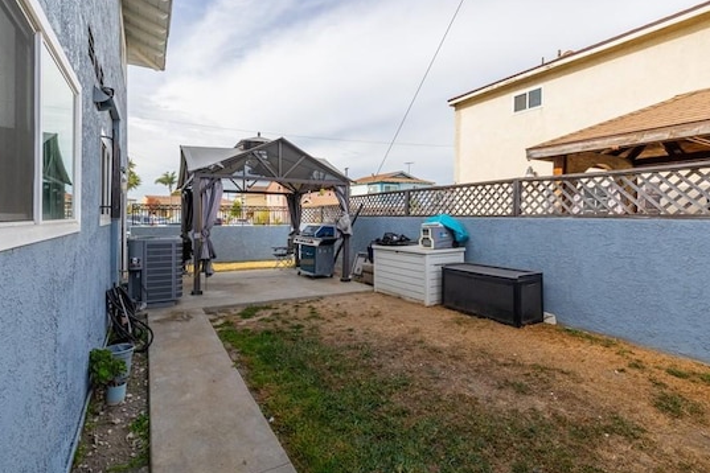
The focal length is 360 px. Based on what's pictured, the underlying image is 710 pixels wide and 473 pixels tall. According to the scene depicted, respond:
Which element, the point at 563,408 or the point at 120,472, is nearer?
the point at 120,472

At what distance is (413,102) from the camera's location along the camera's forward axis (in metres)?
11.4

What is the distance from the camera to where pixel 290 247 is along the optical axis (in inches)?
458

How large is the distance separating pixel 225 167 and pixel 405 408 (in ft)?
19.4

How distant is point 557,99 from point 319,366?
33.9ft

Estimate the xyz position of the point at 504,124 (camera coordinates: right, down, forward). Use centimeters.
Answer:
(479, -363, 1160)

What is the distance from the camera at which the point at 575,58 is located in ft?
31.7

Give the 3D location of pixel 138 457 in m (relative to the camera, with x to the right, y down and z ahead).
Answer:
(-1.49, 1.51, 2.46)

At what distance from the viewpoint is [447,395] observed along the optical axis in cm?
336

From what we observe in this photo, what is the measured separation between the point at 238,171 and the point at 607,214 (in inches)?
256

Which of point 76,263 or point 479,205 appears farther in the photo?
point 479,205

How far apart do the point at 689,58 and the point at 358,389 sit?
10.1 meters

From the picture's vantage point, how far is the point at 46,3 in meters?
1.62

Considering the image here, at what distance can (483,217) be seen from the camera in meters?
6.86

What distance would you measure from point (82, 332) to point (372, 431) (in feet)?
7.72

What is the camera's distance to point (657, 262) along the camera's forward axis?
4612mm

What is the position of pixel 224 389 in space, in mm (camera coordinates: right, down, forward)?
(-1210, 1394, 3296)

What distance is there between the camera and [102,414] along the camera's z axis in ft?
9.70

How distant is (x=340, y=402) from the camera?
3.13 metres

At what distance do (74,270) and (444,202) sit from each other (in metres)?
6.67

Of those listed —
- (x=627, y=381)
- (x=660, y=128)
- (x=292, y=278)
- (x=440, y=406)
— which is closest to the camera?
(x=440, y=406)

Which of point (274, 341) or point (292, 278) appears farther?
point (292, 278)

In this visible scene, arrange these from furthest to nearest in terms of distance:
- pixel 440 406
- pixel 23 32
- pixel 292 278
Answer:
pixel 292 278 > pixel 440 406 > pixel 23 32
